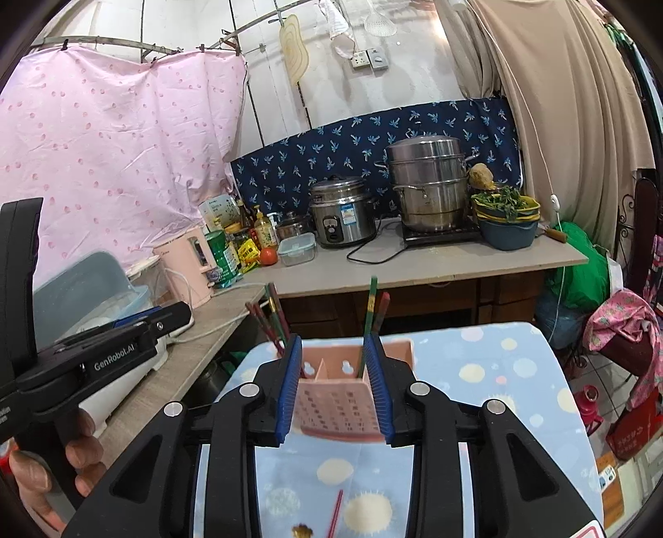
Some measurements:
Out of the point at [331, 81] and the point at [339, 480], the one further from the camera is the point at [331, 81].
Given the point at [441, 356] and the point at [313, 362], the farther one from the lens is the point at [441, 356].
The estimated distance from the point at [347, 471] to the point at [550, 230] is 973 mm.
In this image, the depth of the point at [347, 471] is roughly 285 mm.
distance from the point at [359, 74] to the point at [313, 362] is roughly 1311 mm
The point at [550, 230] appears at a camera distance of 672 mm.
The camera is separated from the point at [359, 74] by 983 mm.
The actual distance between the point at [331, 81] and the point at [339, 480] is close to 1481 mm.
